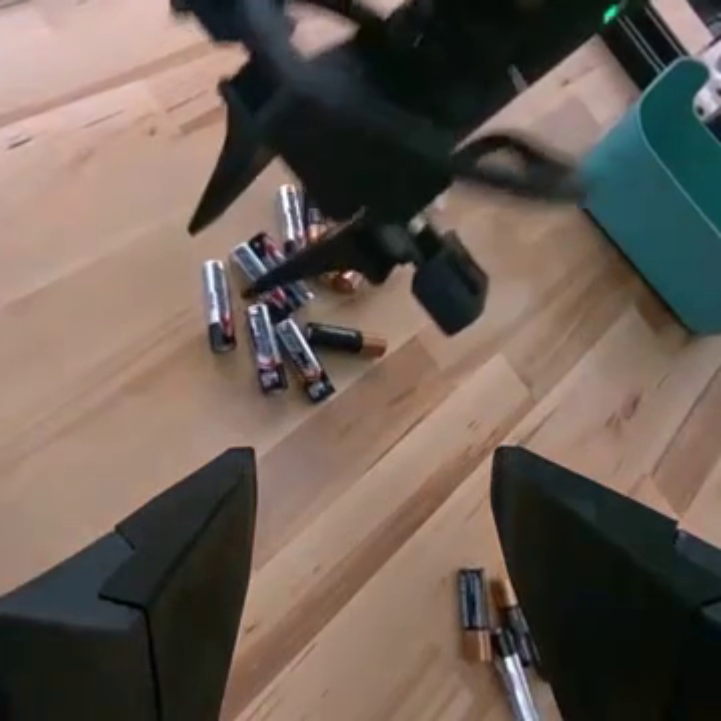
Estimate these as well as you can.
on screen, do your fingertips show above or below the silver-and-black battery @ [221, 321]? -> Below.
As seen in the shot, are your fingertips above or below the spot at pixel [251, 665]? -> Above.
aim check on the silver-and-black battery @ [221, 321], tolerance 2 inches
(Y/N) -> N
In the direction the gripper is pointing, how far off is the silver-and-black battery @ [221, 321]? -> 9.4 inches forward.
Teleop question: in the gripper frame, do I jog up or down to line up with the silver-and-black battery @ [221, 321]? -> Down.
